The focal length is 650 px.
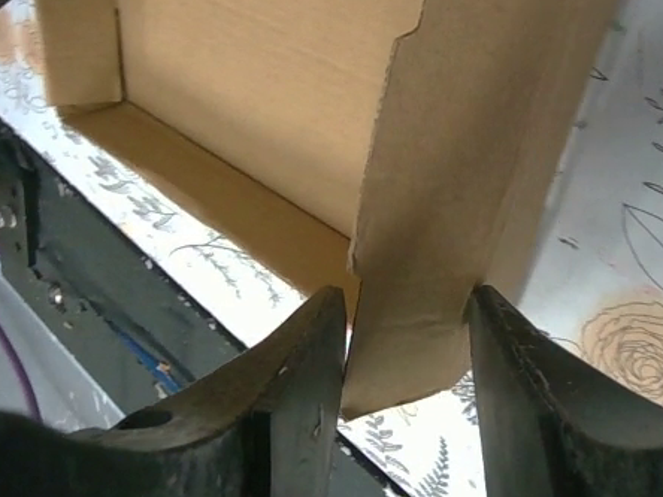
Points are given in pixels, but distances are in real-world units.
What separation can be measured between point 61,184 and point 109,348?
0.094m

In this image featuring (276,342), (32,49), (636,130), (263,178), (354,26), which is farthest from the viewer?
(32,49)

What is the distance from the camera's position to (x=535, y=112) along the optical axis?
13.6 centimetres

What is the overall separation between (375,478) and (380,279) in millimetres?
141

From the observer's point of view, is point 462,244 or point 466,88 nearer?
point 466,88

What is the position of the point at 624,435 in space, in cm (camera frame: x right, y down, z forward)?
(2.9, 1.9, 6.2)

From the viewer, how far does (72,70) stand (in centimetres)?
26.7

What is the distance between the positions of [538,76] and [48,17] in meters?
0.202

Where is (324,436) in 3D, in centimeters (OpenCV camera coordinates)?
(-0.1, 3.3, 11.6)

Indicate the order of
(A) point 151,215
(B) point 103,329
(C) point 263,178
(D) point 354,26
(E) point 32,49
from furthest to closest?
1. (B) point 103,329
2. (E) point 32,49
3. (A) point 151,215
4. (C) point 263,178
5. (D) point 354,26

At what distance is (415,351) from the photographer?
15.9 centimetres

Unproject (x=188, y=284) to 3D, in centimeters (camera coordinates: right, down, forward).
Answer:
(-6.3, 1.6, 30.4)

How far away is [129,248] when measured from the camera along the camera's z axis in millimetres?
332

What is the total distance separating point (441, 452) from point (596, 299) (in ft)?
0.291

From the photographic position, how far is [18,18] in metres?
0.335

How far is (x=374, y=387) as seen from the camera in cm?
15.8

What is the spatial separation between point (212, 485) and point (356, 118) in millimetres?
152

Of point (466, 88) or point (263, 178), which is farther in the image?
point (263, 178)

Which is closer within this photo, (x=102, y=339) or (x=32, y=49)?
(x=32, y=49)

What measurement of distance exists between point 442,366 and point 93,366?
291 millimetres

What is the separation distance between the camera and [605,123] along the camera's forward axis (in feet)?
0.476

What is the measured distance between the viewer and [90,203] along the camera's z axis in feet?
1.137

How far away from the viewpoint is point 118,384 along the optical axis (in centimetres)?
38.7
